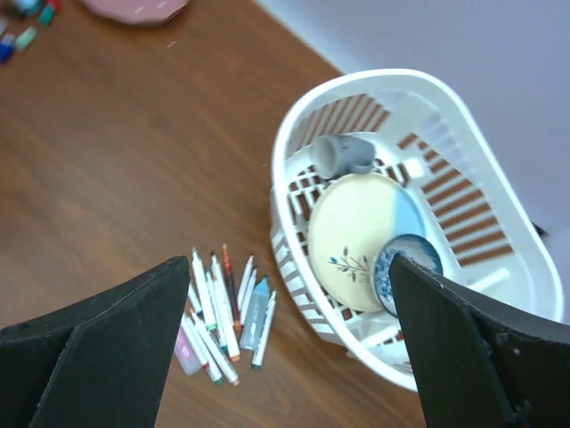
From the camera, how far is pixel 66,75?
52.4 cm
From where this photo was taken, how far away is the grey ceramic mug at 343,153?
52.6 cm
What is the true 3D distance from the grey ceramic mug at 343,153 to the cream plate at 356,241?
13.2 cm
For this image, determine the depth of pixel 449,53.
56.5 cm
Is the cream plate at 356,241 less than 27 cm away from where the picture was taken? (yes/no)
No
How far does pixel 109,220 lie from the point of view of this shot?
47.2 cm
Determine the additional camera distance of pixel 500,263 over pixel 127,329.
41.0 cm
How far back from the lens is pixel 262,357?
46.4 cm
